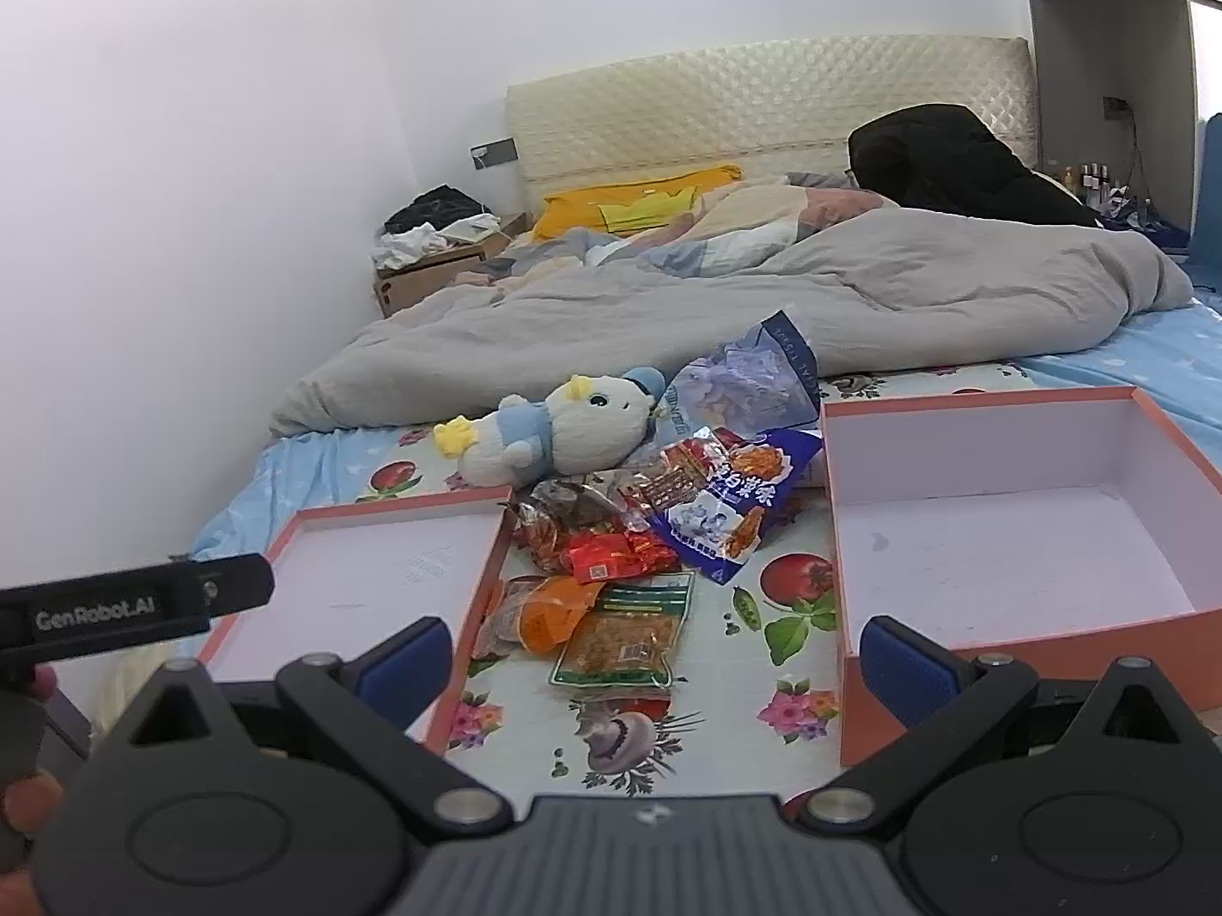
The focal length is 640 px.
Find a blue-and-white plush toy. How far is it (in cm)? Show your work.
Pixel: (592, 421)
Edges: (445, 455), (653, 407)
Apparent span = sqrt((653 - 445)**2 + (455 - 407)**2) = 213 px
Physical span ~ 24.7 cm
Depth = focal length * physical span / apparent span = 640 * 24.7 / 213 = 74.2 cm
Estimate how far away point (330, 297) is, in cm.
170.3
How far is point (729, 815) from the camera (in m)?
0.06
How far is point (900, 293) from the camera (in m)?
0.93
